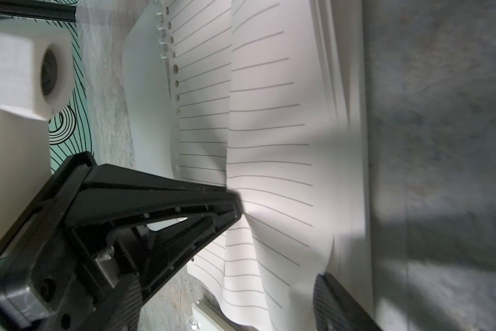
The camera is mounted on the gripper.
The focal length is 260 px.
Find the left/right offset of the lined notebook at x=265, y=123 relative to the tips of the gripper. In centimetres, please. Around 2.0 cm right.
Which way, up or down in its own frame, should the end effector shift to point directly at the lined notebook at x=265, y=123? Shift up.
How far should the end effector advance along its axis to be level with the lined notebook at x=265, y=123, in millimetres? 51 mm ahead.
